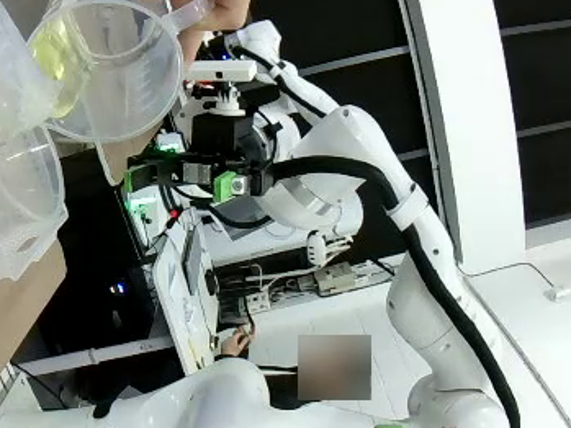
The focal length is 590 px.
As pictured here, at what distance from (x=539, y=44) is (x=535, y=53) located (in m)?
0.075

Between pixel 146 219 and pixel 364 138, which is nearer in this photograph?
pixel 364 138

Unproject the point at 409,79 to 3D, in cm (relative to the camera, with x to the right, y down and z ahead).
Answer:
(98.4, -106.1, 451.3)

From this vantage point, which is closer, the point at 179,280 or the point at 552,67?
the point at 179,280

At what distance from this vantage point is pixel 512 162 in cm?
463.4

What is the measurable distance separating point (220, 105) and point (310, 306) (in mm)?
4168

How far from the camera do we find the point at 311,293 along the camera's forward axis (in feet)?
16.049

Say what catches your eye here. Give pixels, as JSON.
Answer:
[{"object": "solution", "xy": [71, 40]}]

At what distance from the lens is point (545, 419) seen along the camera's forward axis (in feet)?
10.412

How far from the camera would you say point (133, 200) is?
1.831 meters

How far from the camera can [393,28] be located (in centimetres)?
436.7

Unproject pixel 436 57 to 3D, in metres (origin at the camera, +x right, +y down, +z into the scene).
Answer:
(1.140, -1.176, 4.264)

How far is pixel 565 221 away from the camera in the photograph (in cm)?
502.2

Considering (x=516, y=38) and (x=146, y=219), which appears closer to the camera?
(x=146, y=219)

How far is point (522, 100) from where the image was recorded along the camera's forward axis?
4.566m

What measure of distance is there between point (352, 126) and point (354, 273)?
4252 mm

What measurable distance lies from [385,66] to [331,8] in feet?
1.969

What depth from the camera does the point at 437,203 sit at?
4899 millimetres
